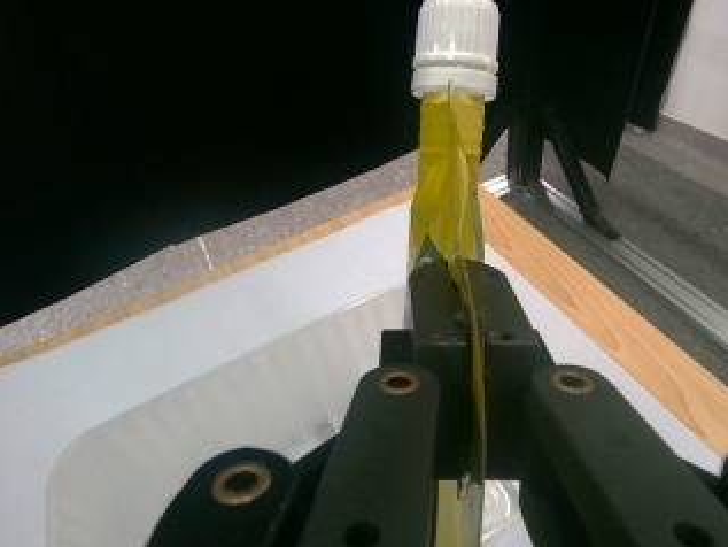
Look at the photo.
- range to point [143, 125] (centimeters): 112
- depth at point [533, 240] (centimeters): 49
- 3D dist point [283, 449] to point [67, 412] (centimeters): 19
- distance point [533, 240] to point [143, 125] (centimeters): 95
- distance from camera to point [67, 412] (centimeters): 41
